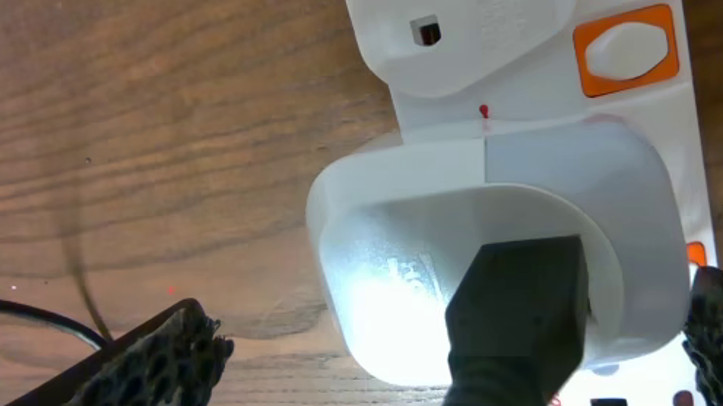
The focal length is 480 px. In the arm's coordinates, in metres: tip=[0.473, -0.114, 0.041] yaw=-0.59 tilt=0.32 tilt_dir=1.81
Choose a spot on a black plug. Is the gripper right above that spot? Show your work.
Black plug: pixel (517, 307)
Where the gripper would land: (429, 323)
Error right in the image: about 0.019 m
Error up in the image: about 0.024 m
Image right, in the arm's axes = (cos(yaw), sin(yaw)) = (cos(-0.59), sin(-0.59)) = (0.831, -0.556)
Image up, in the arm's axes = (-sin(yaw), cos(yaw)) = (0.556, 0.831)
Move = error right * image right + error up * image up = 0.019 * (0.831, -0.556) + 0.024 * (0.556, 0.831) = (0.029, 0.009) m
Goal = tip + move = (0.473, -0.114) + (0.029, 0.009) = (0.502, -0.105) m
Length of the move = sqrt(0.029^2 + 0.009^2) = 0.030 m
Lined up (within 0.02 m)? 0.030 >= 0.02, so no
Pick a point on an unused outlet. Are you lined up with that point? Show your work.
Unused outlet: pixel (427, 32)
Where the gripper would land: (429, 323)
Error right in the image: about -0.007 m
Error up in the image: about 0.058 m
Image right, in the arm's axes = (cos(yaw), sin(yaw)) = (cos(-0.59), sin(-0.59)) = (0.831, -0.556)
Image up, in the arm's axes = (-sin(yaw), cos(yaw)) = (0.556, 0.831)
Move = error right * image right + error up * image up = -0.007 * (0.831, -0.556) + 0.058 * (0.556, 0.831) = (0.026, 0.052) m
Goal = tip + move = (0.473, -0.114) + (0.026, 0.052) = (0.499, -0.062) m
Length of the move = sqrt(0.026^2 + 0.052^2) = 0.058 m
Lined up (within 0.02 m)? 0.058 >= 0.02, so no
